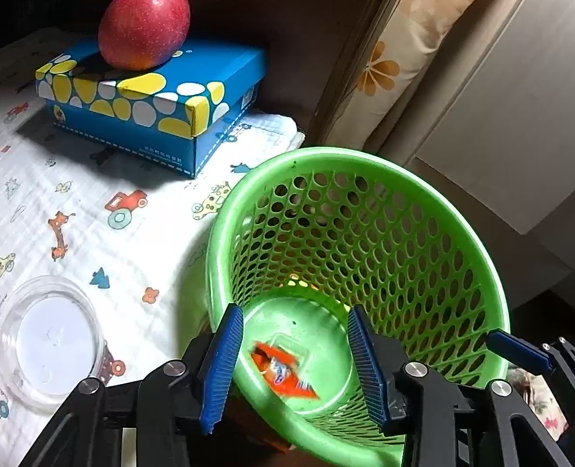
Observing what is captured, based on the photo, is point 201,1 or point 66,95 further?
point 201,1

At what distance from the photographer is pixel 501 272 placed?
0.694m

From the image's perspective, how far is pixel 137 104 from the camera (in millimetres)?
202

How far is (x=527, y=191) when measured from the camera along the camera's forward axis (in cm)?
48.9

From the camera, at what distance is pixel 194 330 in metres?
0.188

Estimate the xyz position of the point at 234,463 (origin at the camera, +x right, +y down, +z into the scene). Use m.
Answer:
(-0.135, 0.569, 0.568)

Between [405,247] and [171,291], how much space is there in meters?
0.252

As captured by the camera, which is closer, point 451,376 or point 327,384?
point 451,376

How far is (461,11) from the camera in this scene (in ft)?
1.225

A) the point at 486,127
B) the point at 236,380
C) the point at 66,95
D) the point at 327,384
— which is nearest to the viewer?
the point at 236,380

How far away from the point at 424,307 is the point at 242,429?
0.332 metres

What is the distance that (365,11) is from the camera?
23.5cm

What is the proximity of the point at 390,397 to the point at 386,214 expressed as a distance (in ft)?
0.874

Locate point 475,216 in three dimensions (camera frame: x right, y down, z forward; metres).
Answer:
(0.445, -0.041, 0.602)

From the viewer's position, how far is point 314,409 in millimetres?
347

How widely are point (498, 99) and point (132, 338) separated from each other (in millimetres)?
627

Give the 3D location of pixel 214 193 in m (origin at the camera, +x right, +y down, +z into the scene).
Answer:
(-0.066, -0.036, 0.261)

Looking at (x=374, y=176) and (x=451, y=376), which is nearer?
(x=451, y=376)

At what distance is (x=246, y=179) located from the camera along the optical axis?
211mm

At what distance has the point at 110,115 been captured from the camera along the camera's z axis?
0.222 meters

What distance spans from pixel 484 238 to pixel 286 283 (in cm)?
55.1

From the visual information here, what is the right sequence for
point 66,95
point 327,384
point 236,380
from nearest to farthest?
point 236,380 < point 66,95 < point 327,384

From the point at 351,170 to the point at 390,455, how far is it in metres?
0.240
